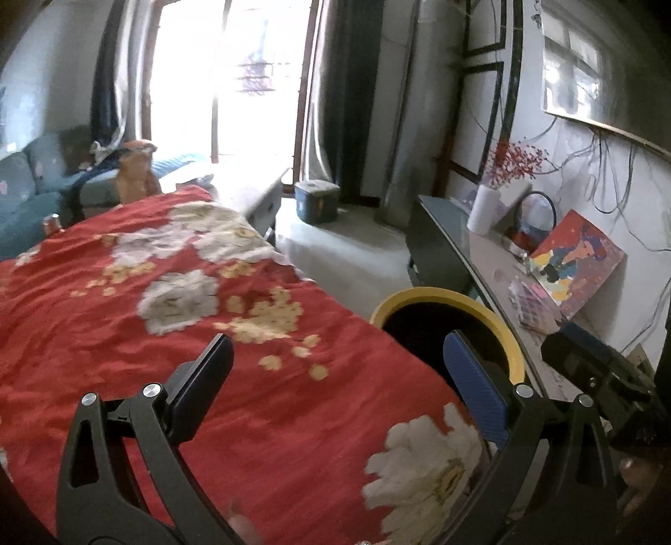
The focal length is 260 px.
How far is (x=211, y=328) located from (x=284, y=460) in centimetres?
15.6

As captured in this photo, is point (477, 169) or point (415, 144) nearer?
point (477, 169)

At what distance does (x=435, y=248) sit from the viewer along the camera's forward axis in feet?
3.316

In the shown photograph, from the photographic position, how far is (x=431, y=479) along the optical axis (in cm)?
14.5

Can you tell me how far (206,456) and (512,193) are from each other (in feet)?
4.201

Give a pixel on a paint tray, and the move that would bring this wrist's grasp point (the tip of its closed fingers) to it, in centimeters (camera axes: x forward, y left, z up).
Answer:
(533, 297), offset (43.1, -55.2, -5.1)

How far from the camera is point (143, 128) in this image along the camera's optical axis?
5.710 feet

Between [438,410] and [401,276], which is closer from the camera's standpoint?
[438,410]

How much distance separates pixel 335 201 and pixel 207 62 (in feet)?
5.937

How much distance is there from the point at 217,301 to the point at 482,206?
974 mm

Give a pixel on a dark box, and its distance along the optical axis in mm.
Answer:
(317, 201), 1699 mm

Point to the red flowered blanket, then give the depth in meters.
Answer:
[167,318], 0.252 meters

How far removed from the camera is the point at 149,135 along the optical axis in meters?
1.807

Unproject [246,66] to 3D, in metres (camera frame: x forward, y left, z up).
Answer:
(1.664, 0.782, 1.766)

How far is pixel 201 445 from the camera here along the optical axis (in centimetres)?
14.9

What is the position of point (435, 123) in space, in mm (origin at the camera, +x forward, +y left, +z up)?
(1447, -669, 963)

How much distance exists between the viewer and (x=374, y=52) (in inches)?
54.39

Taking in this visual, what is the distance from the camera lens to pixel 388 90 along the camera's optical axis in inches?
62.31

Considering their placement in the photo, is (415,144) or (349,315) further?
(415,144)

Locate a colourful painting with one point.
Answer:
(575, 260)

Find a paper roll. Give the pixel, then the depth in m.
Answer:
[484,209], 0.879 m

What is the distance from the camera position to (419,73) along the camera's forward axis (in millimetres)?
1259
